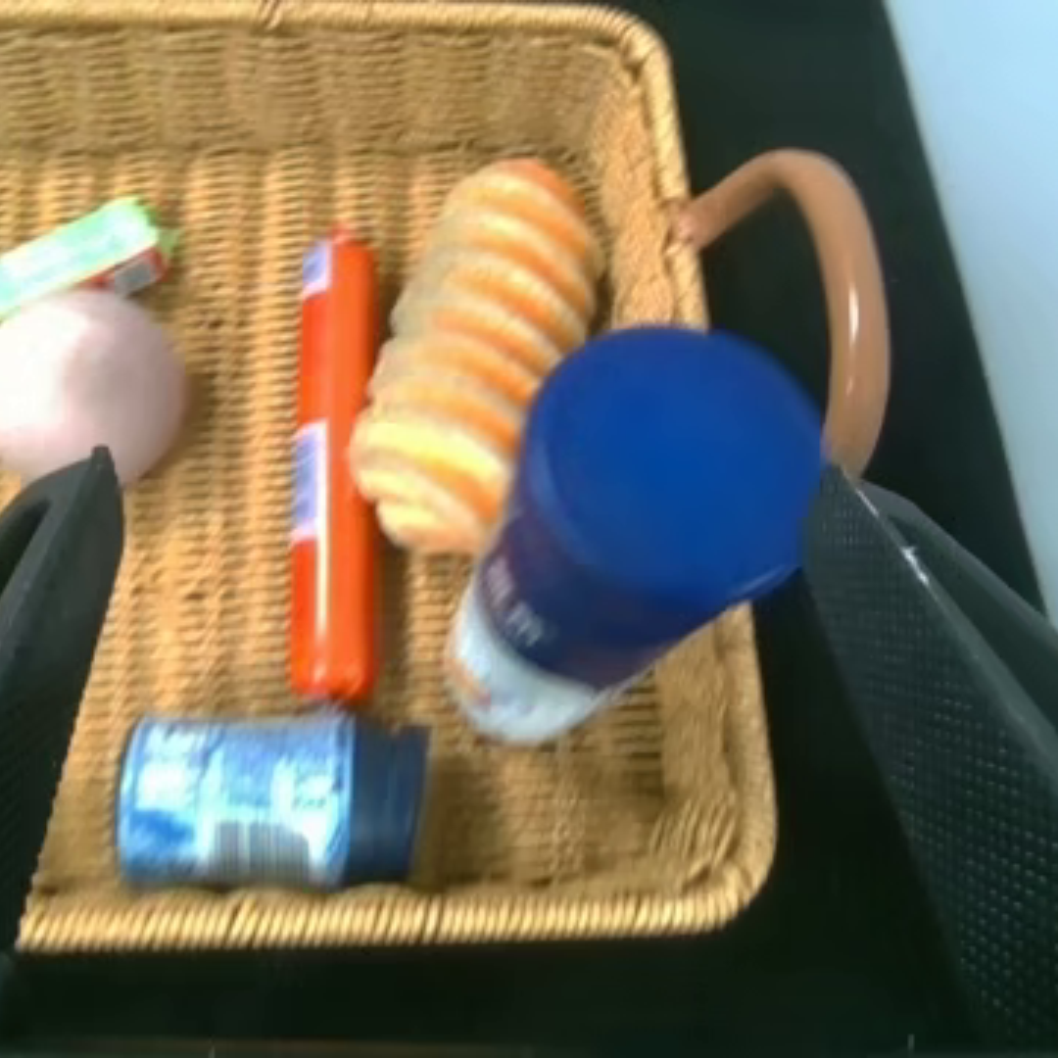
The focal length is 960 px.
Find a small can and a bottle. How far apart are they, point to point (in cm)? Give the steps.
Small can: at (263, 803), depth ≈ 25.5 cm
Bottle: at (668, 471), depth ≈ 15.5 cm
Offset in the image plane ≈ 11.4 cm
Depth offset = 25.5 - 15.5 = 10.0 cm
Distance = √(offset in the image plane² + depth offset²) = √(11.4² + 10.0²) = 15.2 cm
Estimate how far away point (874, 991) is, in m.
0.289
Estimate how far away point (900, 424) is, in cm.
35.8
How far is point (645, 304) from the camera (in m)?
0.332
